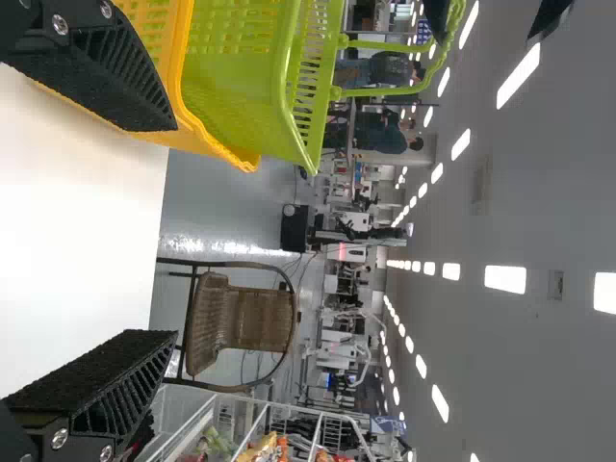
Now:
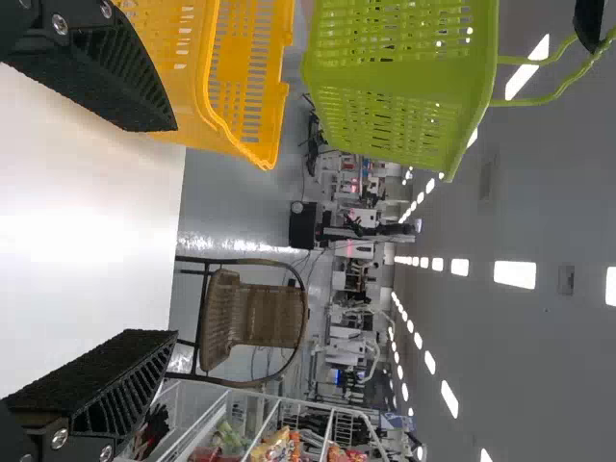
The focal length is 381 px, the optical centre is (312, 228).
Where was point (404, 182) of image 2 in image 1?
[397, 186]
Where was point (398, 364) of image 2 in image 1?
[390, 368]
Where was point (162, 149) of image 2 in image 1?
[143, 149]
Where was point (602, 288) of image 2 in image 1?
[590, 293]
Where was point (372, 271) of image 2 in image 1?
[364, 275]
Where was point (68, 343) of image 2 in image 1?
[38, 348]
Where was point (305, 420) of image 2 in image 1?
[294, 424]
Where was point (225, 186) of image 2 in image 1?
[216, 188]
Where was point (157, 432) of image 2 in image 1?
[142, 437]
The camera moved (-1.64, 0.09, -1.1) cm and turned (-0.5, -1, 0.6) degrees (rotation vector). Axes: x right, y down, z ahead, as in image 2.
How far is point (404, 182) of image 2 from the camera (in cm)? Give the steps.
In image 1: (397, 186)
Lens distortion: small
With the camera's turn undone = (397, 186) rotated by (0.5, 1, -0.6) degrees = (404, 182)
Disparity in x = 404 − 404 = 0 px, too small to triangulate
Depth by eye ≈ 745.7 cm
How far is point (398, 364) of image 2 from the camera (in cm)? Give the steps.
In image 1: (390, 368)
Lens distortion: small
With the camera's turn undone = (390, 368) rotated by (0.5, 1, -0.6) degrees = (398, 364)
Disparity in x = 398 − 398 = 0 px, too small to triangulate
Depth by eye ≈ 812.5 cm
